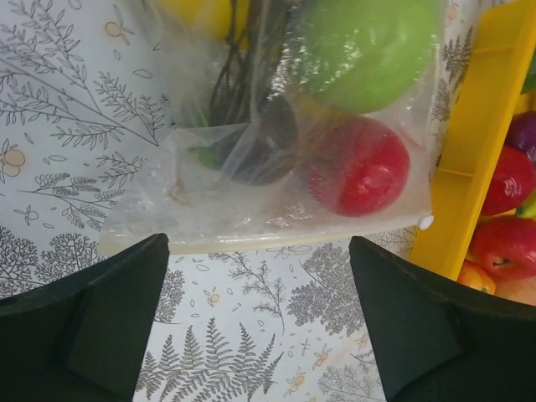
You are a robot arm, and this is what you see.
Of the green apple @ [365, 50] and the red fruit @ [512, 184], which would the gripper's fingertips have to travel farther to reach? red fruit
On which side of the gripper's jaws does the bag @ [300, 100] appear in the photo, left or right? right
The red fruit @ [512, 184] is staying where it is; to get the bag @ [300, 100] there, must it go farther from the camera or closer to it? farther
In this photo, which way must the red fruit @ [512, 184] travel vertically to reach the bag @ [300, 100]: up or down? up
